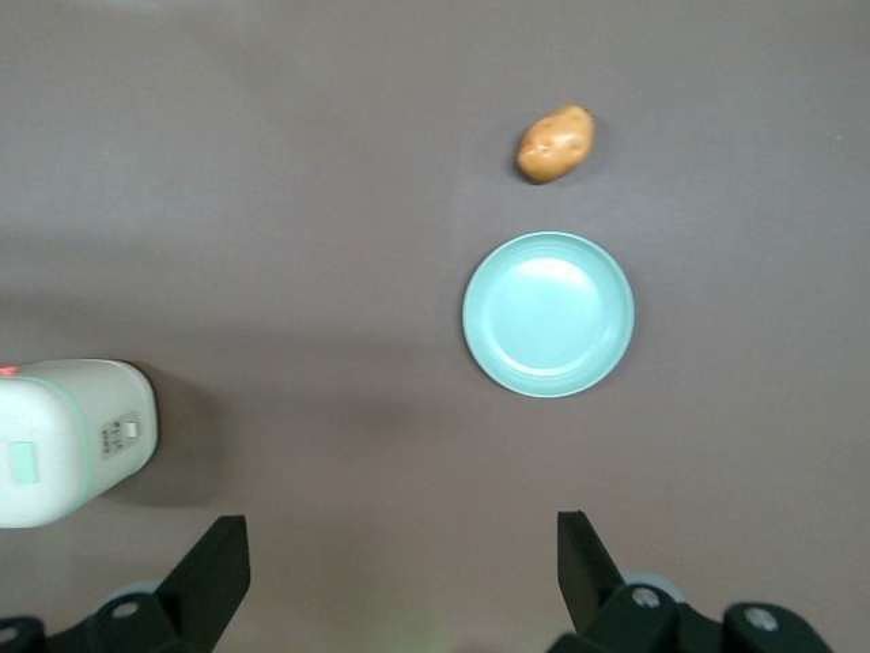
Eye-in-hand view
(1) Planning a pinch grasp on the potato: how wide is it in cm? Answer in a sentence.
Solution: The breadth of the potato is about 6.3 centimeters.
(2) Roughly how long would you say the potato is in cm? Answer in a sentence.
Solution: Judging from the image, the potato is about 9.3 centimeters long.
(3) What's the range from the camera to the pale green button @ [22, 452] in cm? Answer in a sentence.
Solution: In this image, the depth of the pale green button @ [22, 452] is roughly 53.1 centimeters.
(4) Please report the distance between the lens and the potato. Report lengths in cm. Answer in a sentence.
Solution: The potato lies at roughly 57.4 centimeters from the camera.
